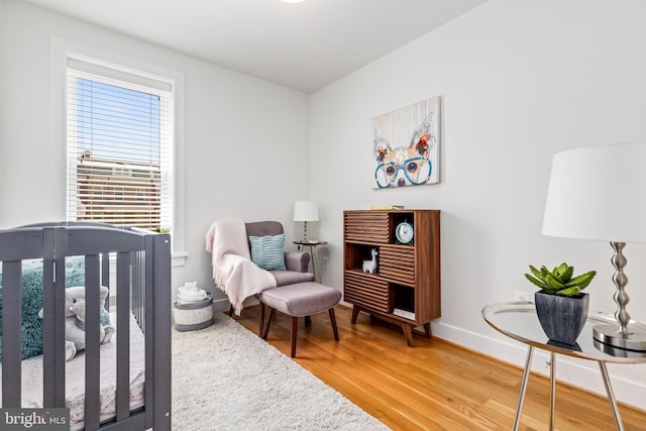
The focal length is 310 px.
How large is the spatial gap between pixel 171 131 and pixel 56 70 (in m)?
0.87

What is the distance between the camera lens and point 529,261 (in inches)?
78.0

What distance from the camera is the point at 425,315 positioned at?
2.33 meters

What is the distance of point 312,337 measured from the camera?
98.1 inches

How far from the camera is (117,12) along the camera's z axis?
90.9 inches

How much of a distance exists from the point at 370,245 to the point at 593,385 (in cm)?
170

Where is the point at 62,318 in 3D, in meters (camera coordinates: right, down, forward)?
(-0.80, 0.32, 0.94)

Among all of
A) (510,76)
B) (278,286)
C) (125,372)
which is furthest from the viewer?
(278,286)

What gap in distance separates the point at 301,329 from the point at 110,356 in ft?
5.58

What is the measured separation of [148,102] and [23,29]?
87 cm

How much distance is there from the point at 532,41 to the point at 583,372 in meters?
2.02

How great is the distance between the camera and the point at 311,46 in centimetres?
277

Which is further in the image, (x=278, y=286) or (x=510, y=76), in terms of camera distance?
(x=278, y=286)

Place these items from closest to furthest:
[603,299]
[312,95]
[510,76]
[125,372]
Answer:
[125,372], [603,299], [510,76], [312,95]

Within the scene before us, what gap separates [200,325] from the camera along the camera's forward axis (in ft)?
8.57

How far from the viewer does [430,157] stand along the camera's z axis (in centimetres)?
250

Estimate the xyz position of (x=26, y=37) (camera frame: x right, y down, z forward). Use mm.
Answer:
(-2128, -1276, 2211)

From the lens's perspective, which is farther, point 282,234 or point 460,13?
point 282,234

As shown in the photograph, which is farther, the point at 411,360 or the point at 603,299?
the point at 411,360

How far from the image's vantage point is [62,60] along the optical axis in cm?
233

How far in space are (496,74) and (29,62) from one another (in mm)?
3316

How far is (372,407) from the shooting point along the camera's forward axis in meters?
1.60

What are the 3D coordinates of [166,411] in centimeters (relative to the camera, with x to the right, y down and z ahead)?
(-56, 70, 110)
